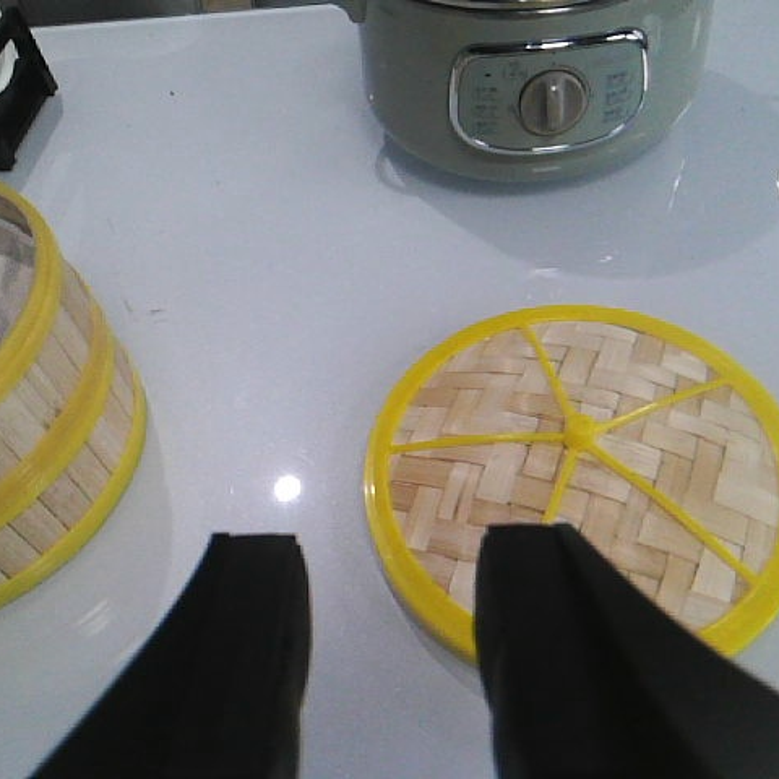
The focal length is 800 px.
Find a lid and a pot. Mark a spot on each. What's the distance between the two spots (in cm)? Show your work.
Lid: pixel (601, 421), depth ≈ 39.8 cm
Pot: pixel (500, 90), depth ≈ 48.3 cm
Gap in the image plane ≈ 19.7 cm
Depth gap = 48.3 - 39.8 = 8.5 cm
Straight-line distance = √(gap in the image plane² + depth gap²) = √(19.7² + 8.5²) = 21.5 cm
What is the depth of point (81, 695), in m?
0.382
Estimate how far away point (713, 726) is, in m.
0.068
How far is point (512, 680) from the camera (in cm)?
8.4
